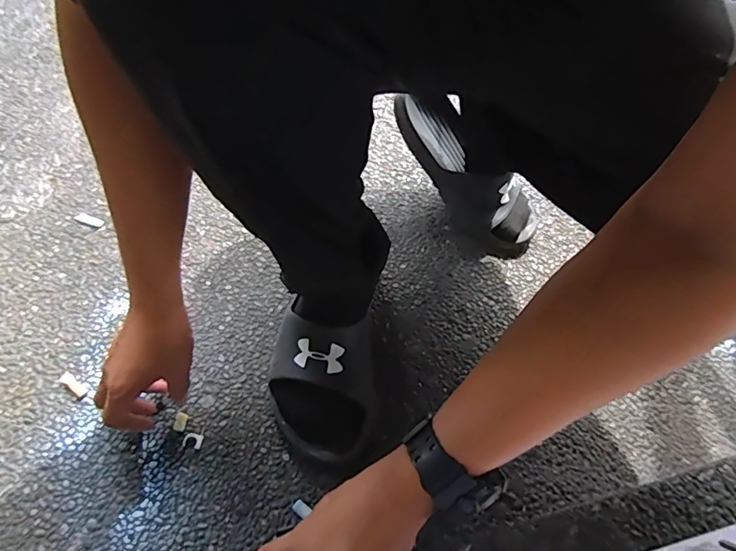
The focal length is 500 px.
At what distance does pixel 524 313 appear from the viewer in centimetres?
32.7

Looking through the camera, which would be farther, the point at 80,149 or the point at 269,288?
the point at 80,149

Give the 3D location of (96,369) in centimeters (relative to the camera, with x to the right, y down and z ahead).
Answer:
(-31.2, 10.8, 56.9)

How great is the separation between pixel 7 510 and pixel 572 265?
56.4 centimetres

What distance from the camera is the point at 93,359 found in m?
0.572

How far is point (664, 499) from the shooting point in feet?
1.491

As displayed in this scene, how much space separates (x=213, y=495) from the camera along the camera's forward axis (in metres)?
0.506

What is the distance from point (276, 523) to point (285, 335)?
192 millimetres

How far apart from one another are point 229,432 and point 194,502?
7.5cm

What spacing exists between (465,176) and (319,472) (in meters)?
0.429

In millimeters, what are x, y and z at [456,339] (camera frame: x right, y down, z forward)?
(110, 80, 618)

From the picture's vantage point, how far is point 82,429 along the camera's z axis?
1.741 feet

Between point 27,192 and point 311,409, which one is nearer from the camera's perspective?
point 311,409

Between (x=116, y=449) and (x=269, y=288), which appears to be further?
(x=269, y=288)

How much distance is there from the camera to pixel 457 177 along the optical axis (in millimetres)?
699

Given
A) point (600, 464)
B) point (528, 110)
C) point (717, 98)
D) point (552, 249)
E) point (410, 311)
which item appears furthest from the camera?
point (552, 249)

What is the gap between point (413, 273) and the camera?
669mm

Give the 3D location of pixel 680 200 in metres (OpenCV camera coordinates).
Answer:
(0.156, -0.037, 0.247)

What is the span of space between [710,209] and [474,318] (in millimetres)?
408

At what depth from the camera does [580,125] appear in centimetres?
45.5

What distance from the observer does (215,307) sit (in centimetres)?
62.3

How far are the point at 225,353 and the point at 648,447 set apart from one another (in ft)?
1.637

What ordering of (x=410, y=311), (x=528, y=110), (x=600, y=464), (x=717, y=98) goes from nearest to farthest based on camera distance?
(x=717, y=98)
(x=528, y=110)
(x=600, y=464)
(x=410, y=311)
